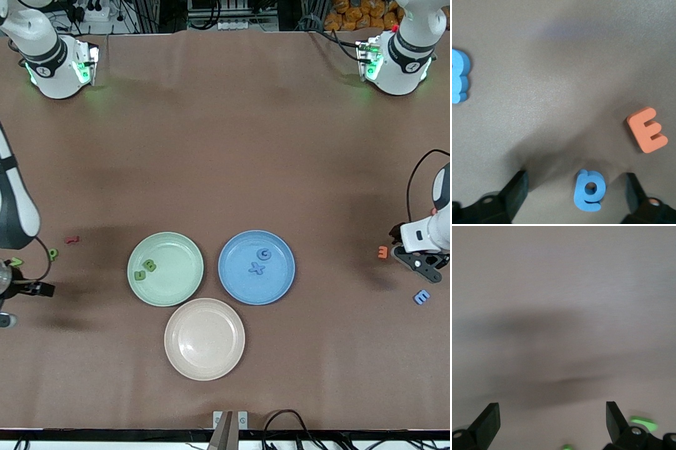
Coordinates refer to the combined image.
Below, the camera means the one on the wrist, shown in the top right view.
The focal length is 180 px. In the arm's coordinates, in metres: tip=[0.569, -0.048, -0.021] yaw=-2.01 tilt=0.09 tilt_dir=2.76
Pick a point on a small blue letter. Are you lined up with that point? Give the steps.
Small blue letter: pixel (588, 190)
Where the gripper would land: (576, 182)
Offset right in the picture ≈ 0.011 m
Offset up in the picture ≈ 0.002 m
Picture right, in the arm's axes = (cos(yaw), sin(yaw)) = (cos(-2.01), sin(-2.01)) = (-0.425, -0.905)
Picture up, in the arm's axes = (-sin(yaw), cos(yaw)) = (0.905, -0.425)
Move = offset right * picture right + offset up * picture up = 0.011 * (-0.425, -0.905) + 0.002 * (0.905, -0.425) = (-0.003, -0.011) m
New position = tip + move = (0.569, -0.048) + (-0.003, -0.011) = (0.566, -0.059) m
Distance to move = sqrt((-0.003)^2 + (-0.011)^2) = 0.011 m
Lined up (within 0.02 m)? 0.011 < 0.02, so yes
